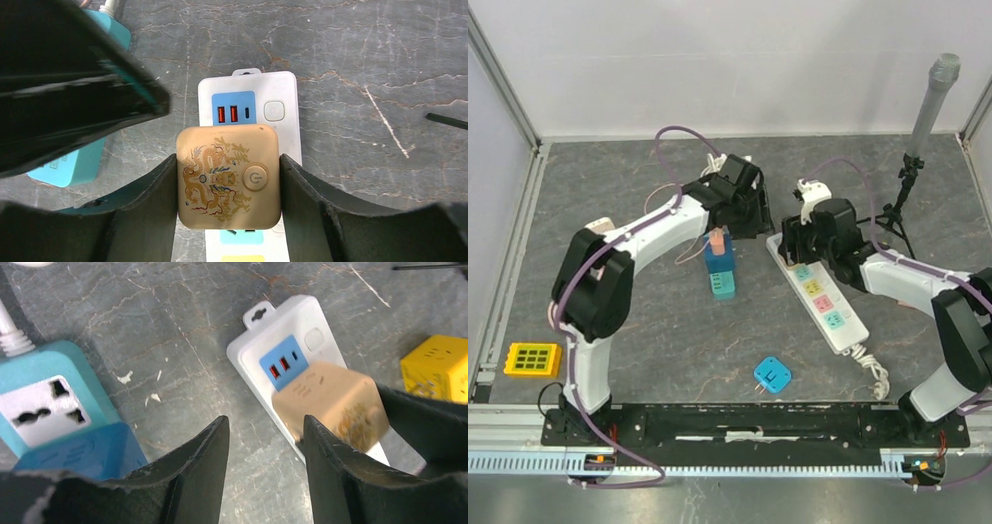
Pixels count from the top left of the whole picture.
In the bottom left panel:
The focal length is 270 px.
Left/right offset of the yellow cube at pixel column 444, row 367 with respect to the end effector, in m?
0.179 metres to the right
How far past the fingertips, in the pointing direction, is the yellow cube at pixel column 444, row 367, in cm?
10.5 centimetres
